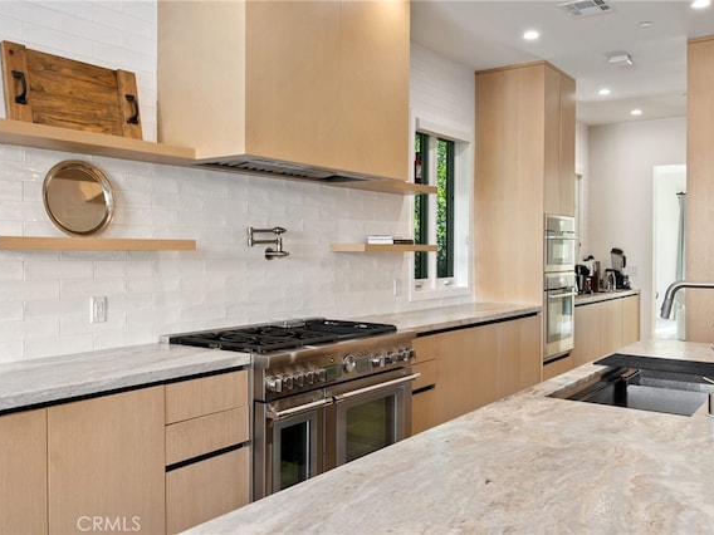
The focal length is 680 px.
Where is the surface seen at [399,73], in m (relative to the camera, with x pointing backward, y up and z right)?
(-3.94, 1.13, 0.24)

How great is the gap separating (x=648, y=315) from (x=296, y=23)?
19.8ft

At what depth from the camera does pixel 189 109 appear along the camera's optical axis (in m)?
3.05

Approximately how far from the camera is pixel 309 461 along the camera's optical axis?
9.85ft

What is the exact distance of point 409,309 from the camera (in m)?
4.85

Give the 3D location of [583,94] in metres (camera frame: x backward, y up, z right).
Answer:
(-6.45, 1.64, 2.16)

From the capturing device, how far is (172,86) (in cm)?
310

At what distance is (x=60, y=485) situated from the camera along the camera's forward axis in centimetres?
214

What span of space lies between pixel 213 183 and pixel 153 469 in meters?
1.49

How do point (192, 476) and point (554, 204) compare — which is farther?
point (554, 204)

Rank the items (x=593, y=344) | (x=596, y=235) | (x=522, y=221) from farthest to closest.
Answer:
1. (x=596, y=235)
2. (x=593, y=344)
3. (x=522, y=221)

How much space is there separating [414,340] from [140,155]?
181cm

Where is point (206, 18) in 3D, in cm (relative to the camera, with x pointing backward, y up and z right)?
(-301, 111, -67)

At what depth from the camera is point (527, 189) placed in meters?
5.45

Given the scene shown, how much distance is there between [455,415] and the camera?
430 centimetres

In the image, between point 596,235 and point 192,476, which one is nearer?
point 192,476

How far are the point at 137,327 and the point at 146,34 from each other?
1342mm

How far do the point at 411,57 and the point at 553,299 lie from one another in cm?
225

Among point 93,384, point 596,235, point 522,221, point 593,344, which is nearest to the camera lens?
point 93,384

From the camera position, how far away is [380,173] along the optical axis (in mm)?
3784

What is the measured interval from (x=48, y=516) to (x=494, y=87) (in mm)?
4660

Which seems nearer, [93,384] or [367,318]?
[93,384]

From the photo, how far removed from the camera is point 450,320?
4.19 m
